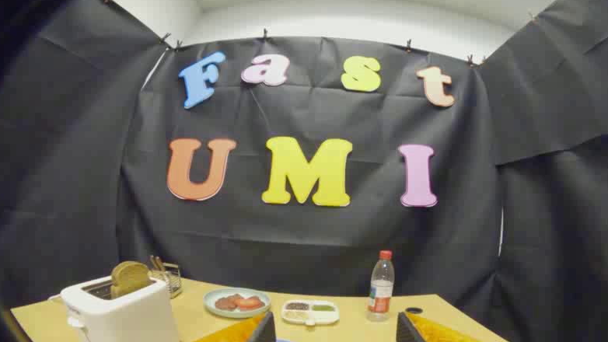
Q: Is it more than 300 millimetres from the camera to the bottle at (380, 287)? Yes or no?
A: yes
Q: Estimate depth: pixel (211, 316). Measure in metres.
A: 0.535 metres
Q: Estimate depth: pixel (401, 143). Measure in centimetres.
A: 104.8 centimetres
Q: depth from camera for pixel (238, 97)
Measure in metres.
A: 1.149 metres
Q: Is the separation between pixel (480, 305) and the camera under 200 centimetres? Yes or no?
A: yes
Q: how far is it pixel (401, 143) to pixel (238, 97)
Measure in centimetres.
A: 80.5 centimetres
